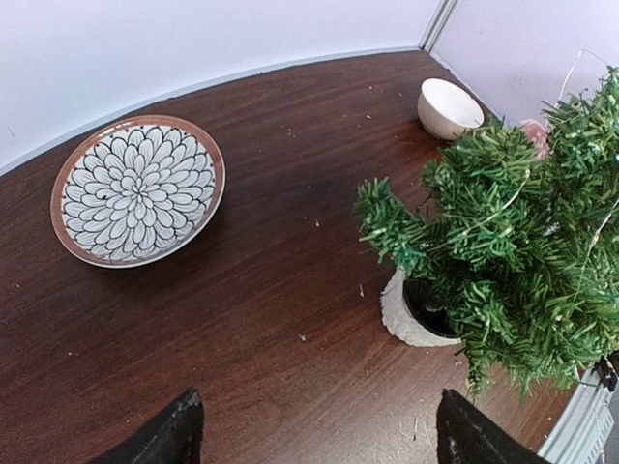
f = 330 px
How far must you still advance to be level with the patterned plate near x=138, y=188 (millimetres)?
Looks like 266 mm.
In the wrist image, what vertical offset does the patterned plate have from the end effector's pointing axis (millimetres)?
Should be 4 mm up.
With respect to the gripper, is the patterned plate located on the left or on the right?
Going by the photo, left.
